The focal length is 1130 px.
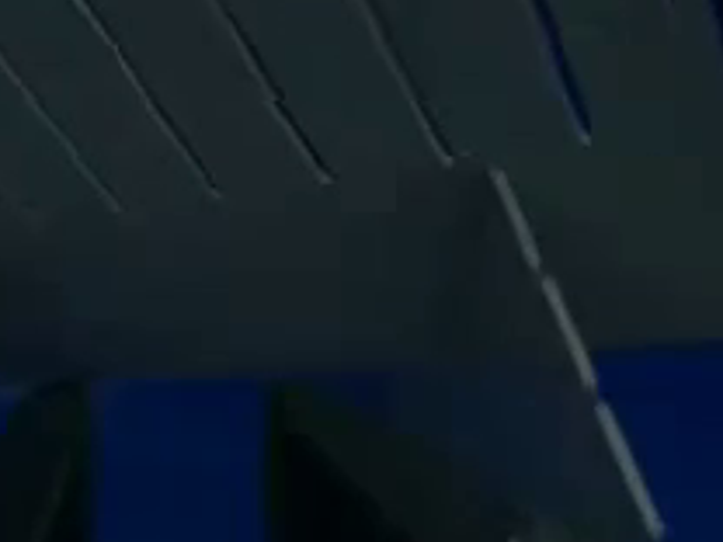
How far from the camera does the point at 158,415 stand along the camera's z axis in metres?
0.41

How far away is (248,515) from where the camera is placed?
39.8cm

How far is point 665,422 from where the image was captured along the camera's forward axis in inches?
17.89

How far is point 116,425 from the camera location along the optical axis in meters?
0.40

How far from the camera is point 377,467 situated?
0.286 ft

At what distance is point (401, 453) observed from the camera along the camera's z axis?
3.57 inches

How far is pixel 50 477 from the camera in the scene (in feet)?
0.27

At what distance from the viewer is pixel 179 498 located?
39.6cm
